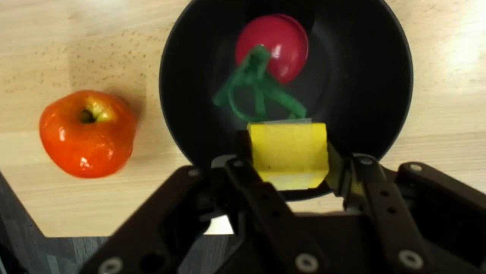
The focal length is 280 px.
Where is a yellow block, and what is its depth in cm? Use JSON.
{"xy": [290, 154], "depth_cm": 14.9}
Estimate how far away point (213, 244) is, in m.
1.37
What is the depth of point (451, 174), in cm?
27.4
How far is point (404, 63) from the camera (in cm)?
18.1
